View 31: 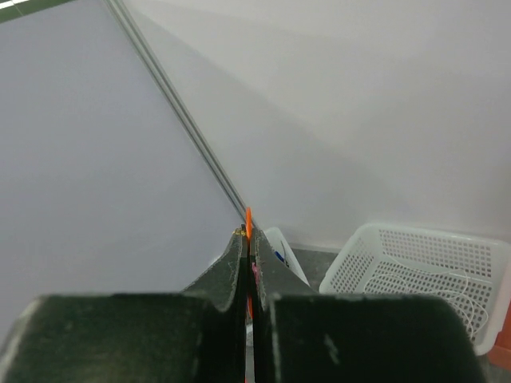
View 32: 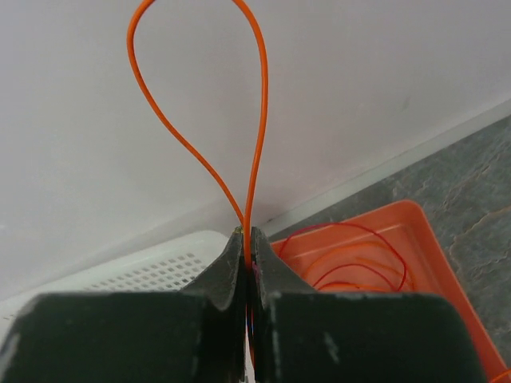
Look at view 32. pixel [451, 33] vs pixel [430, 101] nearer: pixel [451, 33]
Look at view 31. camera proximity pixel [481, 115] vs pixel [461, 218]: pixel [481, 115]
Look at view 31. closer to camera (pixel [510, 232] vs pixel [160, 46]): pixel [510, 232]
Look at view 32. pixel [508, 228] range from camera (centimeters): 30.4
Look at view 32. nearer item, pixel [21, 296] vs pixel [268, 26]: pixel [268, 26]
